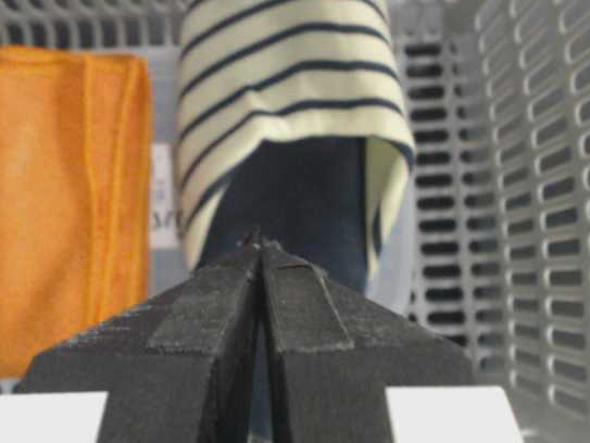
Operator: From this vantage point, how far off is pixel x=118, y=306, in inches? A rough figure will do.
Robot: 13 inches.
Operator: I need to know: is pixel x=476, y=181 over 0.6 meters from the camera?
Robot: Nope.
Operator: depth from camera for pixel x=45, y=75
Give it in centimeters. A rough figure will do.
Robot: 33 centimeters.
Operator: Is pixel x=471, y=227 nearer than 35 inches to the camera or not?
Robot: Yep.
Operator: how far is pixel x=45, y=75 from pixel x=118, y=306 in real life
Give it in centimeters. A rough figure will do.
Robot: 12 centimeters.
